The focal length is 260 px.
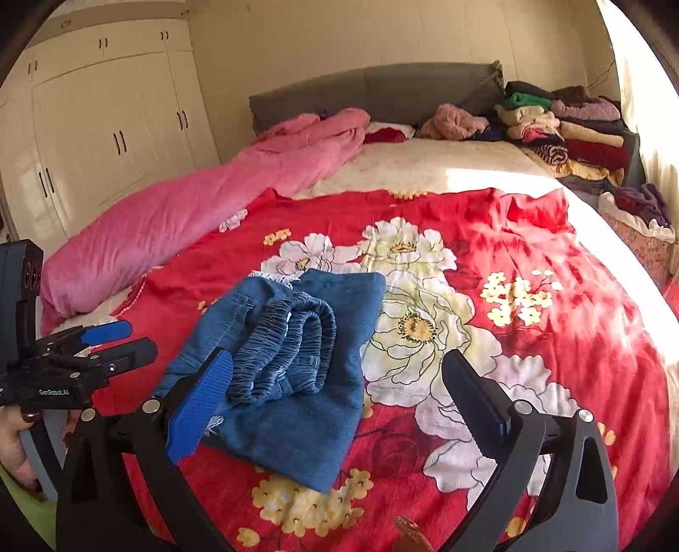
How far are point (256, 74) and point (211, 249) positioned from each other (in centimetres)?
242.6

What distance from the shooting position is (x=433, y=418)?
16.8 cm

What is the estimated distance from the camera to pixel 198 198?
57.7 cm

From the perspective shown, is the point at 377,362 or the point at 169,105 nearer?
the point at 377,362

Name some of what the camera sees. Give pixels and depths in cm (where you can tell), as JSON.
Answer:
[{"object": "cream wardrobe", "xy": [106, 128]}, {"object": "pants", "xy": [297, 421], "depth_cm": 17.9}, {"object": "waistband", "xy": [289, 353], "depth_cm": 21.0}]

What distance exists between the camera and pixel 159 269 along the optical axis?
453mm

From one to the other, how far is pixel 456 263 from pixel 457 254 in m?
0.02

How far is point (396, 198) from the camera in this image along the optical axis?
0.50 m

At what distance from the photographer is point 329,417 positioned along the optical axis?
17.5 cm

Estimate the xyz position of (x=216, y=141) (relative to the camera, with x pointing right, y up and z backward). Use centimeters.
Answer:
(-139.1, 159.0, -247.8)

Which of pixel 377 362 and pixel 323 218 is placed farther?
pixel 323 218

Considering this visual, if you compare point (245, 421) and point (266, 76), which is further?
point (266, 76)

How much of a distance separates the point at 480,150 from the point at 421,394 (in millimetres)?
1255

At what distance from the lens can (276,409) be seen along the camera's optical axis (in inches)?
7.60

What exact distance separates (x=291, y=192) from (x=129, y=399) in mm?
687

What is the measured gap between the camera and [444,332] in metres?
0.24

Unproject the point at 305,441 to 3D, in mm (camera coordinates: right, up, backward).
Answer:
(-23, -117, -161)

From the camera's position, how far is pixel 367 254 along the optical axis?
371 millimetres
